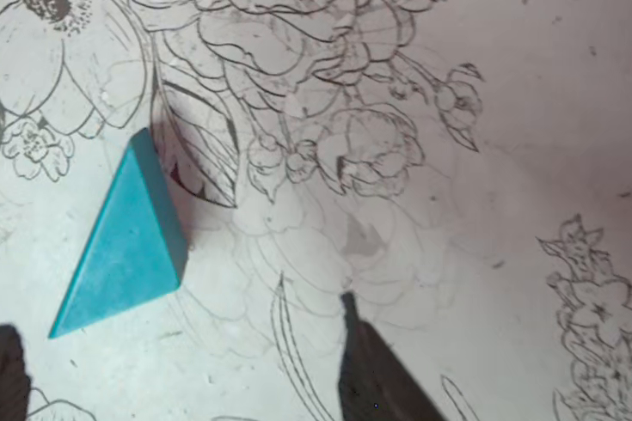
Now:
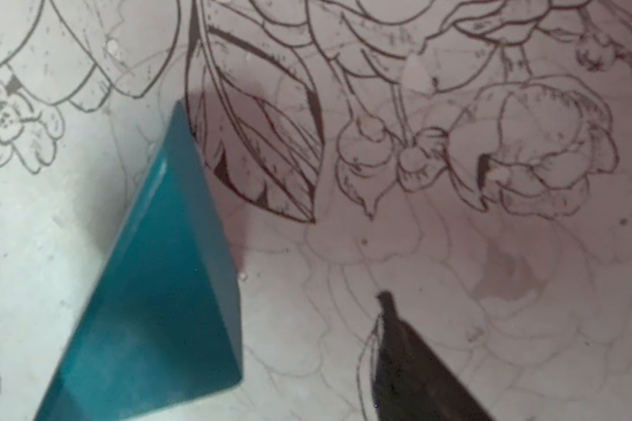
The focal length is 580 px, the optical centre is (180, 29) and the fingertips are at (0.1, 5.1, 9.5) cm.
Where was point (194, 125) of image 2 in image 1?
[157, 144]
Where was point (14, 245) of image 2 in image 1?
[40, 232]
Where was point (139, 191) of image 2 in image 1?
[116, 169]
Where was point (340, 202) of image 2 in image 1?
[252, 192]
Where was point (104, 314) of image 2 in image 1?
[92, 257]
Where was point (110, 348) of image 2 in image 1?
[98, 270]
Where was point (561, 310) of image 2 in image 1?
[402, 262]
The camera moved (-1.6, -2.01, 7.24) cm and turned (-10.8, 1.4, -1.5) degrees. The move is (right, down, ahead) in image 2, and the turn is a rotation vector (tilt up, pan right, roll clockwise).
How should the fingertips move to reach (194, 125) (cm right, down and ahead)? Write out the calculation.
Same point in image 1: (157, 144)
Lens distortion: small
Corrected for the turn = (157, 144) rotated by (10.8, -1.4, 1.5) degrees = (142, 32)
Disparity in y = 32 - 125 = -93 px
Pixels from centre = 32 - 29 = 3 px
Depth = (focal length * move down - pixels from centre * move ahead) / disparity = (580 * (-2.01) - 3 * 7.24) / (-93) = (-1165.8 - 21.72) / (-93) = -1187.52 / (-93) = 12.8 cm
Right of the camera = (x - centre x) * depth / focal length = (194 - 180) * 12.8 / 580 = 0.3 cm
Down from the camera = (y - centre y) * depth / focal length = (125 - 29) * 12.8 / 580 = 2.1 cm
Offset = (right, down, depth) - fingertips = (0.3, 2.1, 12.8) - (0.1, 5.1, 9.5) = (0.2, -3.0, 3.3) cm
Between the fingers? no
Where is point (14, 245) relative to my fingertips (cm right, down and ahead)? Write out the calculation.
Same point in image 1: (40, 232)
Lens distortion: small
Corrected for the turn = (40, 232) rotated by (10.8, -1.4, 1.5) degrees = (28, 113)
Disparity in y = 113 - 245 = -132 px
Pixels from centre = 113 - 29 = 84 px
Depth = (focal length * move down - pixels from centre * move ahead) / disparity = (580 * (-2.01) - 84 * 7.24) / (-132) = (-1165.8 - 608.16) / (-132) = -1773.96 / (-132) = 13.4 cm
Right of the camera: about -3.9 cm
Down from the camera: about 4.7 cm
Offset = (right, down, depth) - fingertips = (-3.9, 4.7, 13.4) - (0.1, 5.1, 9.5) = (-4.0, -0.4, 3.9) cm
Between the fingers? no
